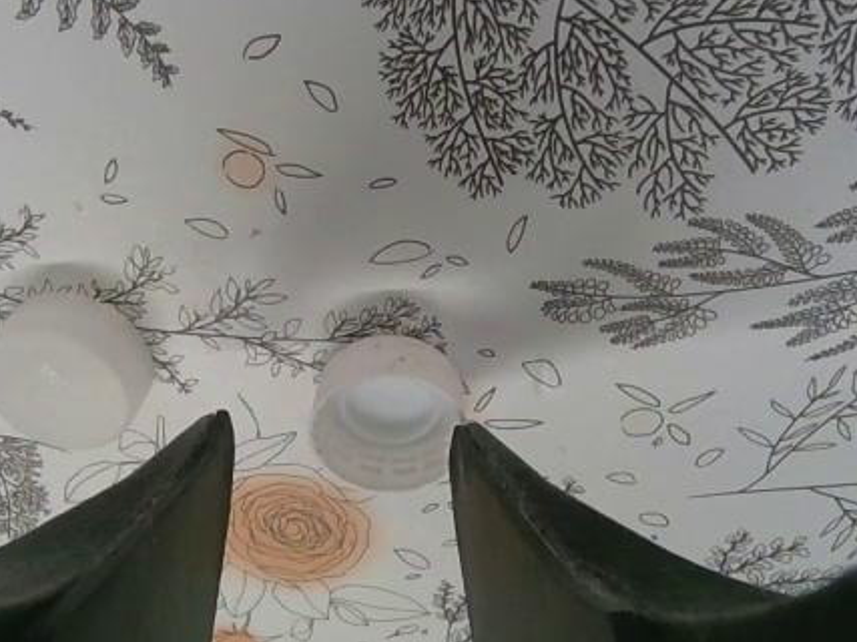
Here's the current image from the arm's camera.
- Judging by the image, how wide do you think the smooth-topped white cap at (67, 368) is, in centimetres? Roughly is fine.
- About 3 cm.
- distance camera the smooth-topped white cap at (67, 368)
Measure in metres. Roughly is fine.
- About 0.15 m.
